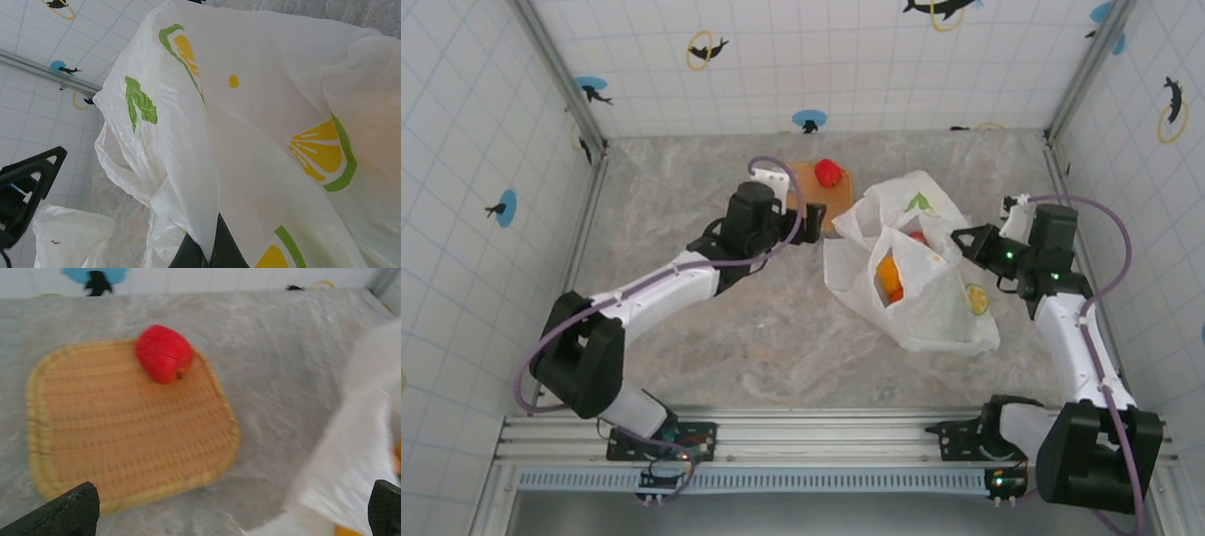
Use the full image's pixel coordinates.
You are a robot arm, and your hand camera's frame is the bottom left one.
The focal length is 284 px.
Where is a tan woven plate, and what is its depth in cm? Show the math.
Pixel: (108, 427)
Edges: (28, 432), (235, 417)
Span in pixels = sqrt((235 - 28)^2 + (432 - 417)^2) = 208 px
Actual span ≈ 20.1 cm
Depth = focal length * actual span / span in pixels = 284 * 20.1 / 208 = 27.4 cm
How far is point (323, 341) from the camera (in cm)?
49.3
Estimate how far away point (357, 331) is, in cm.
54.1
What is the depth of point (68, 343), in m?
0.351
